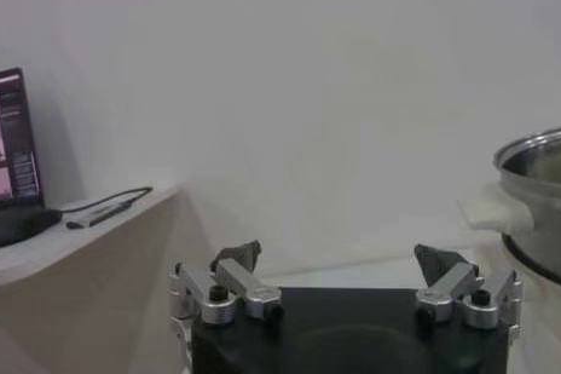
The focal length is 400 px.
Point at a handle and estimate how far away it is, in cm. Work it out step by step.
Pixel: (495, 212)
Edge pixels: (471, 228), (518, 201)
Apparent size = sqrt((518 - 471)^2 + (228 - 201)^2) = 54 px
Actual size: about 4.3 cm
Distance from the camera = focal length * actual size / apparent size = 400 * 4.3 / 54 = 31.9 cm
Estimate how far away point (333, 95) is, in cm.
67.9
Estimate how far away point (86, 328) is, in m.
0.83
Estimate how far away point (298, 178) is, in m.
0.71
